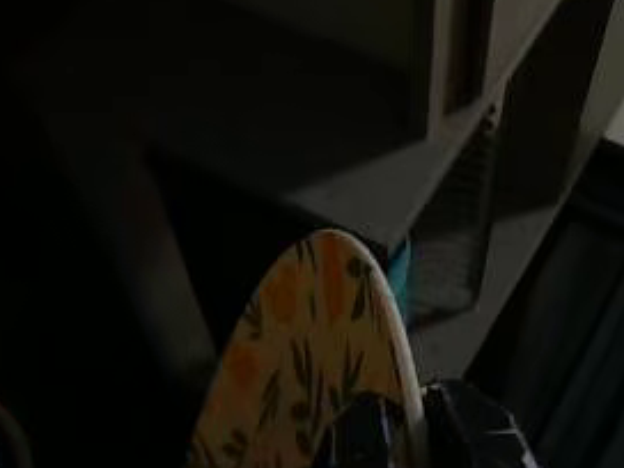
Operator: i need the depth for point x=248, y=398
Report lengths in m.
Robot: 0.196 m.
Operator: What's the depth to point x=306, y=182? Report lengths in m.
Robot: 0.656 m.
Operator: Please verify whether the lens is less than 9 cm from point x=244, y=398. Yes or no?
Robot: No.
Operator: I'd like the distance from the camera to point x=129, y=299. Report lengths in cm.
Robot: 92.8 cm.
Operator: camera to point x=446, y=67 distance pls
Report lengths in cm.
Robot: 62.6 cm.
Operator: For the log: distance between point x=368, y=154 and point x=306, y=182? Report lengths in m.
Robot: 0.048 m.
